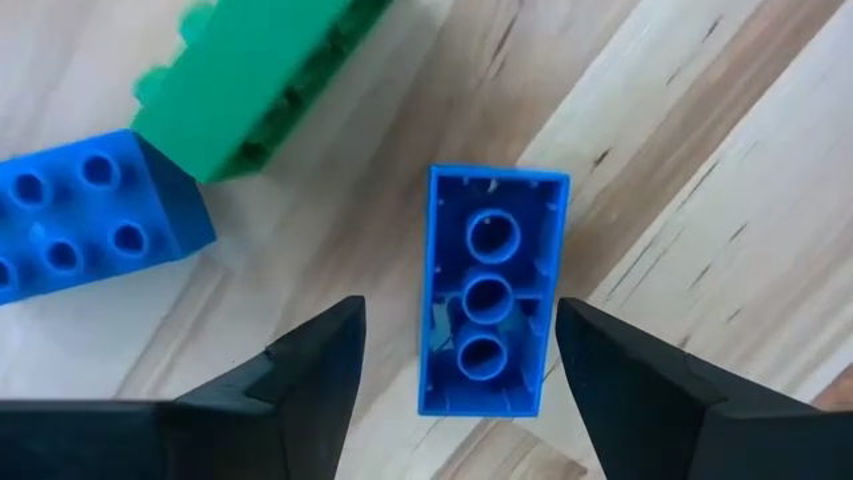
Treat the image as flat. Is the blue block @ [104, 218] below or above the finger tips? The blue block @ [104, 218] appears above the finger tips in the image.
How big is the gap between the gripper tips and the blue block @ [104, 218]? Right now, the blue block @ [104, 218] is 9.5 centimeters from the gripper tips.
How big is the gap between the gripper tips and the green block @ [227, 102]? Right now, the green block @ [227, 102] is 7.4 centimeters from the gripper tips.
